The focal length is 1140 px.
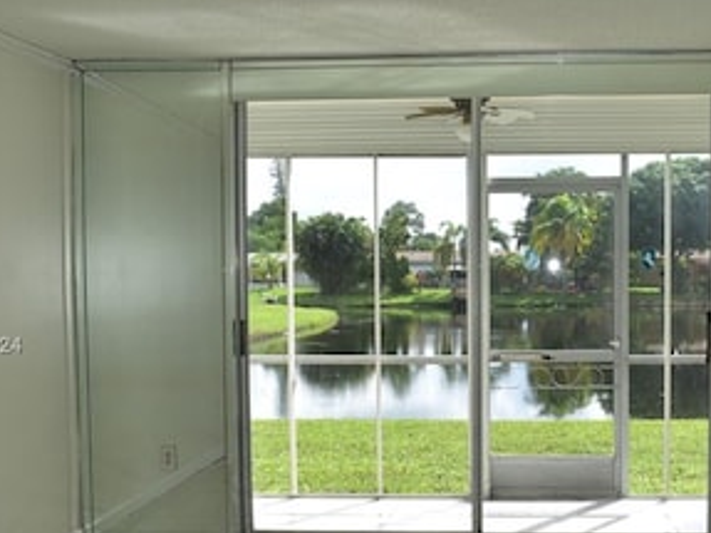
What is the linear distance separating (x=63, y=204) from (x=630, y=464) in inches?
125

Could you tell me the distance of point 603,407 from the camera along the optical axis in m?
5.85

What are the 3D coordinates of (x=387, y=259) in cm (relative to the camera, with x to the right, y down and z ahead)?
(17, -4, 587)

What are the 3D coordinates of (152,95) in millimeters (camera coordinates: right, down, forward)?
(-980, -830, 5827)

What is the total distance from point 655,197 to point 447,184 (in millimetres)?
1048

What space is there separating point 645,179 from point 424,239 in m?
1.15

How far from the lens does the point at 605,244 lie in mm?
5701

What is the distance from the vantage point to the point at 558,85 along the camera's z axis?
553 centimetres

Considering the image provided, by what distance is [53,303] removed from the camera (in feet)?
18.2

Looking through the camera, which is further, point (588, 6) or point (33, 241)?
point (33, 241)

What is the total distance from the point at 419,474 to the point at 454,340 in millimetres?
863

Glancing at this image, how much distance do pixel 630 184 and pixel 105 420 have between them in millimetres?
2868

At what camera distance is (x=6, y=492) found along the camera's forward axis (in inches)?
198

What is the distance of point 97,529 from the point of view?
5.79 meters

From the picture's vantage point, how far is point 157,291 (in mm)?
5837

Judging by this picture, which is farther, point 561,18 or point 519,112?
point 519,112

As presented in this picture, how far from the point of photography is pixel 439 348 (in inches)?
233

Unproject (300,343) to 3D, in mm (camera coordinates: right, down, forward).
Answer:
(-279, 405, 6033)

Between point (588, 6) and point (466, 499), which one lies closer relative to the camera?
point (588, 6)

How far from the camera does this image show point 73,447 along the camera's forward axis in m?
5.71

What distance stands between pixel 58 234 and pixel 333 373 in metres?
1.53
